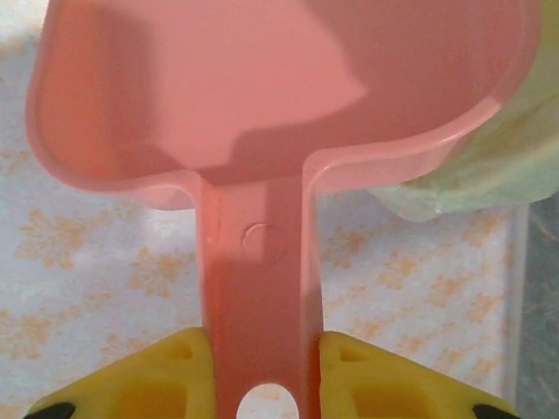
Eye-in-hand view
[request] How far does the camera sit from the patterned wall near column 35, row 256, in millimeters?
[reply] 360 mm
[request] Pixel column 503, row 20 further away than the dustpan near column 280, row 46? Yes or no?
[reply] no
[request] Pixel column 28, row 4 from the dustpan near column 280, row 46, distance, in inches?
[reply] 8.8 in
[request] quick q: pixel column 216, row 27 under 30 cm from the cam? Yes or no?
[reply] yes
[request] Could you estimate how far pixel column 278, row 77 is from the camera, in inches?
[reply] 5.8 in
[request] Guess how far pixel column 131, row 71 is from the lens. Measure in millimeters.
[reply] 156 mm
